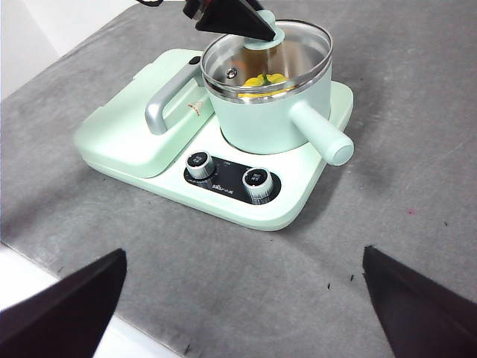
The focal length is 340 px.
With respect to the gripper tips, the lateral displacement of the steamer at 268,120 is 1.1 in right.
